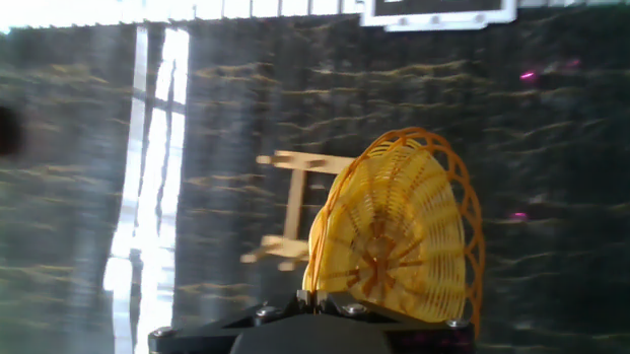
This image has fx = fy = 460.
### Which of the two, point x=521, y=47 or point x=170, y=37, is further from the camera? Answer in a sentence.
Point x=170, y=37 is the farther one.

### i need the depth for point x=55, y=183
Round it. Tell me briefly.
Depth: 64 centimeters.

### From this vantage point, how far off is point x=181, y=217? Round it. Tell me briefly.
About 61 centimeters.

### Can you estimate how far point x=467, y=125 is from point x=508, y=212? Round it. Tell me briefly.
About 11 centimeters.

